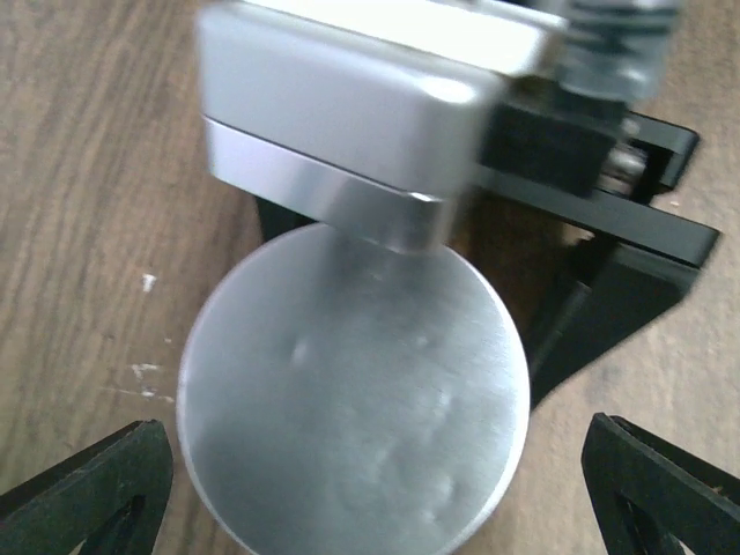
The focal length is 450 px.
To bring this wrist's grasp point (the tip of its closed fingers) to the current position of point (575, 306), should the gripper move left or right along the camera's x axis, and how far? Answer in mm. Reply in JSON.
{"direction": "right", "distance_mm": 50}

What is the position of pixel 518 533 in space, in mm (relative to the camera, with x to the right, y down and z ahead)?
(48, 84, 149)

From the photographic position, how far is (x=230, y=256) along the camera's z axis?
0.19m

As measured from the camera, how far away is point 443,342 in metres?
0.10

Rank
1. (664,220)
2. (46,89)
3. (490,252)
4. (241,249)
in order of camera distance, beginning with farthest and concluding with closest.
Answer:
(46,89)
(241,249)
(490,252)
(664,220)

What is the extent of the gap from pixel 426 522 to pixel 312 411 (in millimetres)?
34

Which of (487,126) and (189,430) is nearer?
(487,126)

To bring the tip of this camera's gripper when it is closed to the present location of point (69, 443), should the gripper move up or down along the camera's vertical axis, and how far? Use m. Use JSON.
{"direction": "down", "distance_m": 0.030}

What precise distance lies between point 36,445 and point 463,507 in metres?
0.18

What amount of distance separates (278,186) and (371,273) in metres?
0.05

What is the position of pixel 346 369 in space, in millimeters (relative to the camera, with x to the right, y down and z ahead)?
(-7, 20, 105)

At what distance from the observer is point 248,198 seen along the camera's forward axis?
19.6cm

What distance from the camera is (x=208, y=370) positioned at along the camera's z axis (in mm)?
109

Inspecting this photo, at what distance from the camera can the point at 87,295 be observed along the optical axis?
19.5 centimetres

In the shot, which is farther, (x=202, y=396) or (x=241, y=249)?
(x=241, y=249)

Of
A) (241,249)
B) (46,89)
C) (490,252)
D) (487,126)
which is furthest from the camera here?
(46,89)

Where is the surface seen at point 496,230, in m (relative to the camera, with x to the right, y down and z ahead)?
(0.046, -0.019, 0.172)

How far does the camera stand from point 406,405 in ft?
0.33

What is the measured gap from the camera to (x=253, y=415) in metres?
0.10

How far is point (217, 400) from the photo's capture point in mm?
107

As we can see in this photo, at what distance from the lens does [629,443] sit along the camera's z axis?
0.08 meters

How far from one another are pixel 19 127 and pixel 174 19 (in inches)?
3.74

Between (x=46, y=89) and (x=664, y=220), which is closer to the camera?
(x=664, y=220)

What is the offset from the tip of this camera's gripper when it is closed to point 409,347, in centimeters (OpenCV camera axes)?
(0.8, -1.9, 1.0)

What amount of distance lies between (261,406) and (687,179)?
174mm

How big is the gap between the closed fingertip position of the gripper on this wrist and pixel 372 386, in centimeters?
1.4

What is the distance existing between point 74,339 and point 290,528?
14.7 cm
